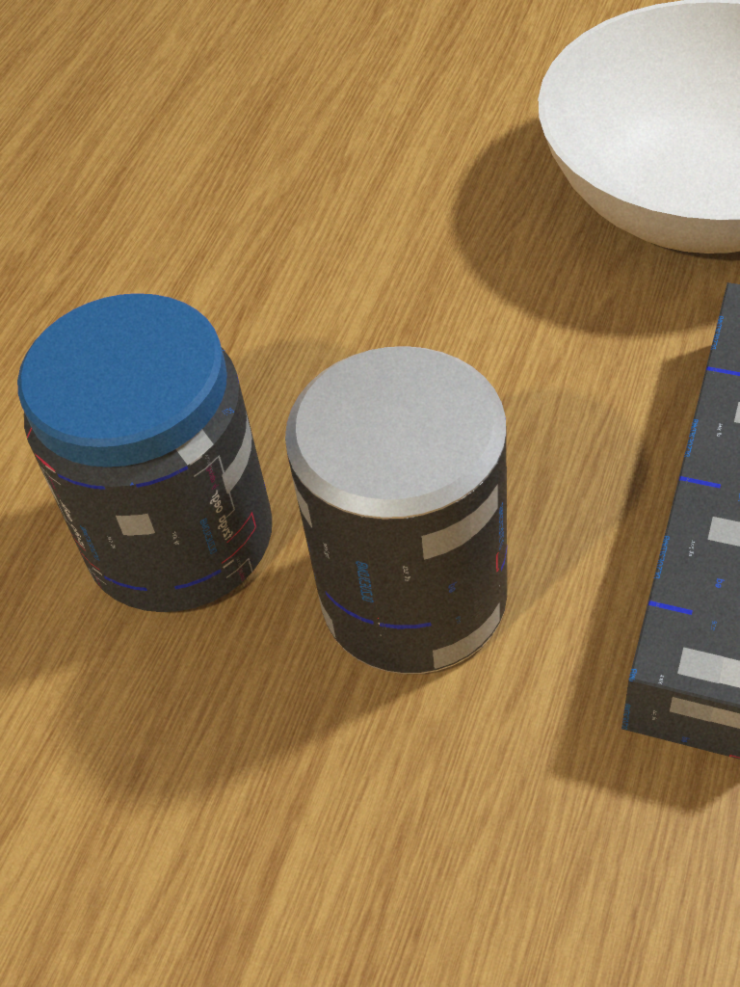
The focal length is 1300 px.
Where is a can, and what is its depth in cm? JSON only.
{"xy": [404, 505], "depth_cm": 41.3}
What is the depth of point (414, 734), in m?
0.484
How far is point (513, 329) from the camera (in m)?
0.603
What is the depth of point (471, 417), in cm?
43.0
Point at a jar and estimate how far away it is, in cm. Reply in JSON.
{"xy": [147, 450], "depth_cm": 44.5}
